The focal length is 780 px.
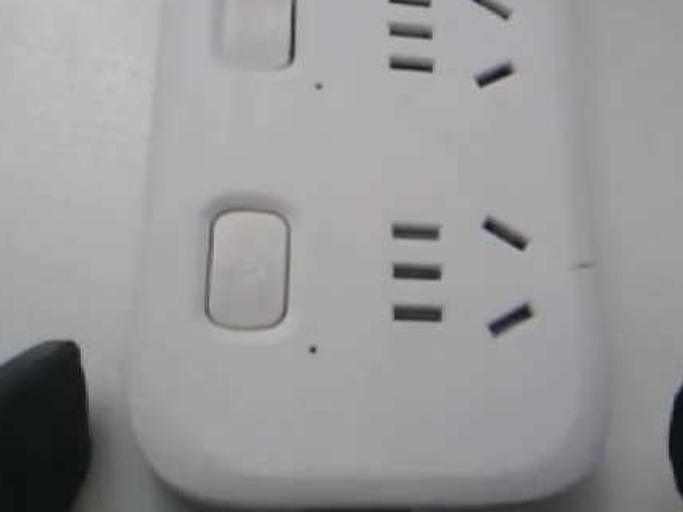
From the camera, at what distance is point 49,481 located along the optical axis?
103mm

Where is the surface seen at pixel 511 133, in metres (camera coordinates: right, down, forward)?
(0.028, -0.020, 0.126)

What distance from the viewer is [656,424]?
11.7cm

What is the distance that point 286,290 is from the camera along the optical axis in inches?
4.51

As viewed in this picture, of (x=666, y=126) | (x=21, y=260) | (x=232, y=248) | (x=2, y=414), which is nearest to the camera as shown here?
(x=2, y=414)

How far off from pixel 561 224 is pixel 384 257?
0.096 feet

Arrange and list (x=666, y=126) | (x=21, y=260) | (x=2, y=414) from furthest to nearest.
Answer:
(x=666, y=126), (x=21, y=260), (x=2, y=414)

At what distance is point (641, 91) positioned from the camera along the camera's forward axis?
0.162 m

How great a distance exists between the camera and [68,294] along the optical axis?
0.137 meters

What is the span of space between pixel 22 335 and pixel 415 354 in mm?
67

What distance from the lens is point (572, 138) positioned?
5.05 inches

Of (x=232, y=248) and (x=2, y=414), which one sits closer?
(x=2, y=414)

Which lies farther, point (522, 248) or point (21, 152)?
point (21, 152)

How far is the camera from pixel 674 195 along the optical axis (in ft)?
0.512

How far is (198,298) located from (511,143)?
0.055 metres

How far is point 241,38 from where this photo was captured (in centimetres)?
12.6

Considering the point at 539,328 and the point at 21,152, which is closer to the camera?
the point at 539,328

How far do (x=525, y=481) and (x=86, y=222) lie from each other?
8.6 cm

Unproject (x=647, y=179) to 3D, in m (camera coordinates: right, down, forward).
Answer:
(0.062, -0.016, 0.156)

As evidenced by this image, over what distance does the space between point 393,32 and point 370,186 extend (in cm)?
3.0

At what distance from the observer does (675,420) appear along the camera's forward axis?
0.367 ft

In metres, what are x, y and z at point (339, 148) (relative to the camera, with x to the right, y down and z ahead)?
(0.000, -0.017, 0.122)

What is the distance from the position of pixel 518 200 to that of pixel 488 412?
34 mm
